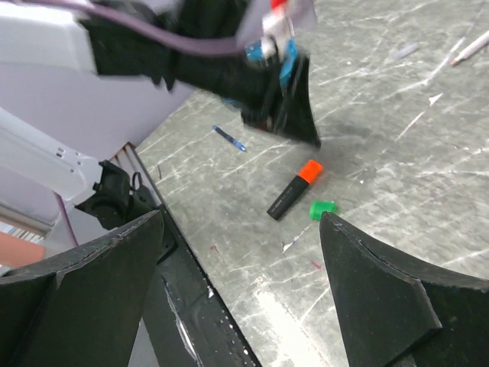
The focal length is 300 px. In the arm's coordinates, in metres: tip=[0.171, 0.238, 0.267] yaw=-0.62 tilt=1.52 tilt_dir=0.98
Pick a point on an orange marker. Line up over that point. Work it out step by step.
Orange marker: pixel (309, 172)
Going straight down, the gripper lands at: (359, 320)
Error right in the picture: about -0.026 m
Error up in the picture: about 0.201 m
Picture right, in the arm's axes = (cos(yaw), sin(yaw)) = (cos(-0.62), sin(-0.62)) = (0.814, -0.581)
Picture up, in the arm's axes = (-sin(yaw), cos(yaw)) = (0.581, 0.814)
Move = error right * picture right + error up * picture up = -0.026 * (0.814, -0.581) + 0.201 * (0.581, 0.814) = (0.096, 0.179) m
Goal = tip + move = (0.171, 0.238) + (0.096, 0.179) = (0.267, 0.417) m
Length of the move = sqrt(0.096^2 + 0.179^2) = 0.203 m
Already lined up (within 0.02 m)? 0.203 >= 0.02, so no
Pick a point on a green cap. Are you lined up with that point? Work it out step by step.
Green cap: pixel (315, 214)
Going straight down, the gripper lands at: (359, 320)
Error right in the picture: about -0.028 m
Error up in the picture: about 0.135 m
Picture right, in the arm's axes = (cos(yaw), sin(yaw)) = (cos(-0.62), sin(-0.62)) = (0.814, -0.581)
Picture up, in the arm's axes = (-sin(yaw), cos(yaw)) = (0.581, 0.814)
Move = error right * picture right + error up * picture up = -0.028 * (0.814, -0.581) + 0.135 * (0.581, 0.814) = (0.056, 0.126) m
Goal = tip + move = (0.171, 0.238) + (0.056, 0.126) = (0.227, 0.364) m
Length of the move = sqrt(0.056^2 + 0.126^2) = 0.138 m
Lined up (within 0.02 m)? 0.138 >= 0.02, so no
